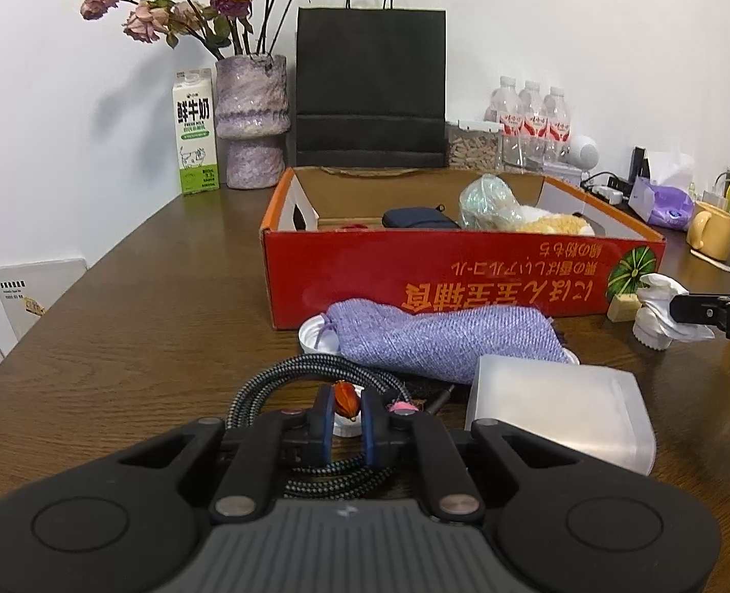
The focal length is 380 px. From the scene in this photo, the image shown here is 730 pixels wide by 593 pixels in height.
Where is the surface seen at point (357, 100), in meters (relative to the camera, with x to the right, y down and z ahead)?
(-0.011, -0.330, 0.584)

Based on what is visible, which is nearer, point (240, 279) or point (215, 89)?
point (240, 279)

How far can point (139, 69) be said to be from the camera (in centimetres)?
59.1

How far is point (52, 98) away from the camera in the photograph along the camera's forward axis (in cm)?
57.2

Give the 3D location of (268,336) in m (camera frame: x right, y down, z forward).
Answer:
(-0.066, 0.027, 0.254)

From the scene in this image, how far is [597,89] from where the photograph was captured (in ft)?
2.201

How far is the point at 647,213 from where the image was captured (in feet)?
1.877

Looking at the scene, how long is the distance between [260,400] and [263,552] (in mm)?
151

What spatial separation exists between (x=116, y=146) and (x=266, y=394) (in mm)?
777

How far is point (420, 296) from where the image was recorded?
0.251 m

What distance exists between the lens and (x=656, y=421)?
0.578ft

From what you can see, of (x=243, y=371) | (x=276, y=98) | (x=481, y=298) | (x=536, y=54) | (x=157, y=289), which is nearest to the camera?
(x=243, y=371)

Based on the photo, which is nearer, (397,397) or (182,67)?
(397,397)

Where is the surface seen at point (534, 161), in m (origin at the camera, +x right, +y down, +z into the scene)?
(0.325, -0.256, 0.647)

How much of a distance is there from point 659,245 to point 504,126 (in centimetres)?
49.8

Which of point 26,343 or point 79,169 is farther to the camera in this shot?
point 79,169

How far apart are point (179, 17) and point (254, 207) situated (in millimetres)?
389

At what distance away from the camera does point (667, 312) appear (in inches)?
8.31

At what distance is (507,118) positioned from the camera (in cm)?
65.9

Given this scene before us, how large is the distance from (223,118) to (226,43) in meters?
0.136

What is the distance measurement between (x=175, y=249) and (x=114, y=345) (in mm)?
184

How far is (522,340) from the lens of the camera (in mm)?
179

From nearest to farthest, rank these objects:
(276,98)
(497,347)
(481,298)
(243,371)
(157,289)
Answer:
1. (497,347)
2. (243,371)
3. (481,298)
4. (157,289)
5. (276,98)
